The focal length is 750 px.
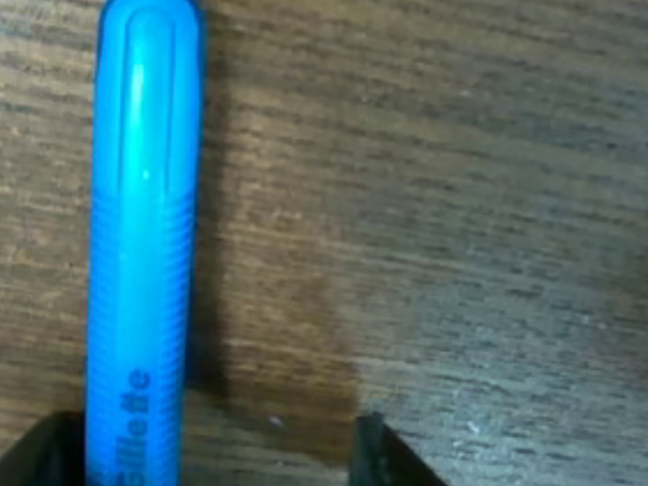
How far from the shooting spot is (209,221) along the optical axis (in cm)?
8.9

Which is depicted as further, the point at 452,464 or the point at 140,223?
the point at 452,464

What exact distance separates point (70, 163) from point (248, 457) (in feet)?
0.16

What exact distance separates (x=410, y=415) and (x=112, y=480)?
43 millimetres

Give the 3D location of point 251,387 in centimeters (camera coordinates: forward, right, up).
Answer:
(9.9, -1.0, -1.9)

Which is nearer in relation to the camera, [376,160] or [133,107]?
[133,107]

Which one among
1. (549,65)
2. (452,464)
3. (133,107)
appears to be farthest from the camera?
(452,464)

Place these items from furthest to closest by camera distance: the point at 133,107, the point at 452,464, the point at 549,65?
the point at 452,464, the point at 549,65, the point at 133,107

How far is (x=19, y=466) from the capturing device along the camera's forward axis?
0.247 feet

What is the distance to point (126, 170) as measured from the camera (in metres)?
0.07

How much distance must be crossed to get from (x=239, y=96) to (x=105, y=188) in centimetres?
2.0

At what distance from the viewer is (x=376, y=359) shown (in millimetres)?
101

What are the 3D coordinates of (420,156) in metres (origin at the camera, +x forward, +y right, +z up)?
(0.091, 0.011, 0.010)

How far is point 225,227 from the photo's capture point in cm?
9.0

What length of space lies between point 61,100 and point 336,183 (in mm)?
33

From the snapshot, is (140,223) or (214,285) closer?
(140,223)

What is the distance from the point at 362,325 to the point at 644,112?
0.04 metres

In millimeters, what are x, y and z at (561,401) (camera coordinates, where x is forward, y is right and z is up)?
(109, 32, -21)

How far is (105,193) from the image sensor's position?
7.1 cm

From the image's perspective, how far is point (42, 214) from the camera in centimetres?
8.5

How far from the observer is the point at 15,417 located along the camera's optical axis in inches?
3.75

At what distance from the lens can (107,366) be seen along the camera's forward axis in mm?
76

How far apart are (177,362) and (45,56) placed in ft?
0.12
